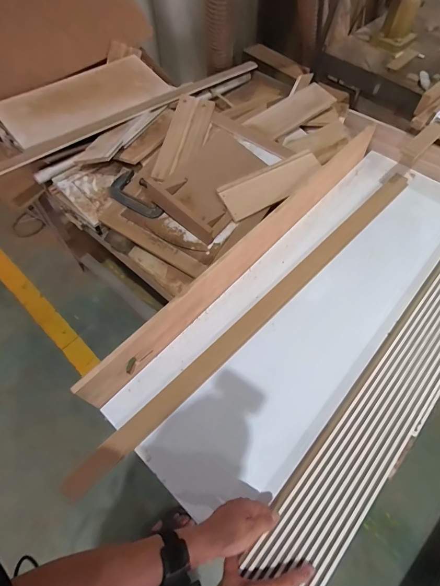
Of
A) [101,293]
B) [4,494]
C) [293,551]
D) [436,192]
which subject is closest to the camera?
[293,551]

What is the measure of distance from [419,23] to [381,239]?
49.76 inches

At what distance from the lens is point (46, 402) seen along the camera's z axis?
1.71 metres

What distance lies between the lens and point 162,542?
1.478 ft

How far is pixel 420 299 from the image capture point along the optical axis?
850 millimetres

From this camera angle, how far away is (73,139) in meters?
1.12

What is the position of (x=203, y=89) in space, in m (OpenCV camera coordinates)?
(-0.070, -0.838, 1.336)

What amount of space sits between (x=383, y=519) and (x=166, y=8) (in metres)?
2.81

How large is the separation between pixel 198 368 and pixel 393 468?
45.2 cm

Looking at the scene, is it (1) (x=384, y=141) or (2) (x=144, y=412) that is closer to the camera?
(2) (x=144, y=412)

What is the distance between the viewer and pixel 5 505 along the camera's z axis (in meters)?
1.47

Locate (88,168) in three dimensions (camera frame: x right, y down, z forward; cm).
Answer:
(-43.7, -41.2, 107.3)

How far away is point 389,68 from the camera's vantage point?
4.012ft

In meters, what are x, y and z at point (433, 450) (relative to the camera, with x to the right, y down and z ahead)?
(0.952, 0.705, 1.446)

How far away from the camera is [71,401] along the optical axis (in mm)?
1702

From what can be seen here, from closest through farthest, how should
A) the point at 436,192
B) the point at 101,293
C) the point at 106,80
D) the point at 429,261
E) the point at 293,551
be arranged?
the point at 293,551 < the point at 429,261 < the point at 436,192 < the point at 106,80 < the point at 101,293

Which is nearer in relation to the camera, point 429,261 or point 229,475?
point 229,475

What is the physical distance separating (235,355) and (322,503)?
34.0 centimetres

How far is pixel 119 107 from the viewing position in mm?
1334

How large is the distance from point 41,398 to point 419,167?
2004mm

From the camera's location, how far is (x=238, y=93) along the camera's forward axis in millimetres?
1432

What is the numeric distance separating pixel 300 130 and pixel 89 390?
1086 millimetres

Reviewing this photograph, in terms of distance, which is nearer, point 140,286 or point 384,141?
point 384,141
